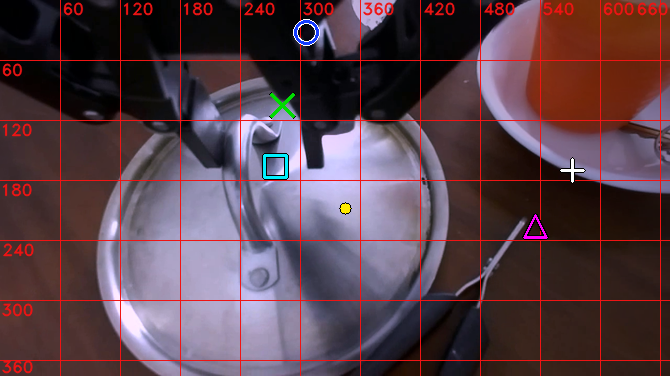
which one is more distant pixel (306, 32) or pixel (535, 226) pixel (535, 226)
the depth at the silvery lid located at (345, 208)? roughly 20 centimeters
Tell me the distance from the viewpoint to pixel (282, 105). roughly 24 centimeters
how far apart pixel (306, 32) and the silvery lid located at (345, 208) roughly 12 centimeters
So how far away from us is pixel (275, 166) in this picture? roughly 22 centimeters
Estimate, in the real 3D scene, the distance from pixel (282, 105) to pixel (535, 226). roughly 16 centimeters
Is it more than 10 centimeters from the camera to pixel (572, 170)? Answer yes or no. yes
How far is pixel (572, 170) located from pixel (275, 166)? roughly 14 centimeters
